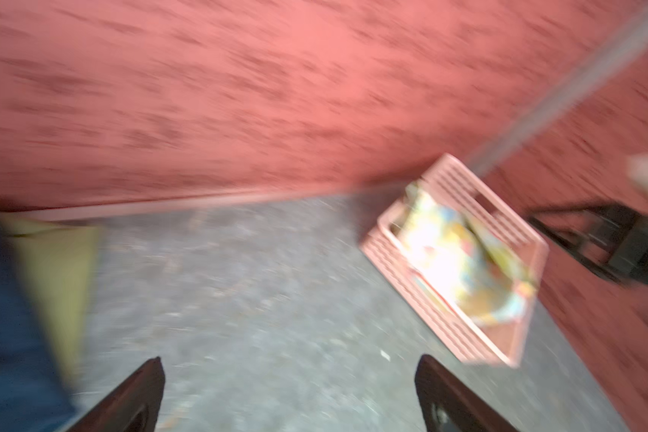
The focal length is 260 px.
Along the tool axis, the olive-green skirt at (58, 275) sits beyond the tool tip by 0.166m.
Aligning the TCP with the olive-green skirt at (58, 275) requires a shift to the left.
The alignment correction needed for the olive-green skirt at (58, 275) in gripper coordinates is 0.255m left and 0.086m down.
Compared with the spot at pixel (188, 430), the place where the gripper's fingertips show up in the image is higher.
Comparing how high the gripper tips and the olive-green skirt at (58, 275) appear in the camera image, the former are lower.
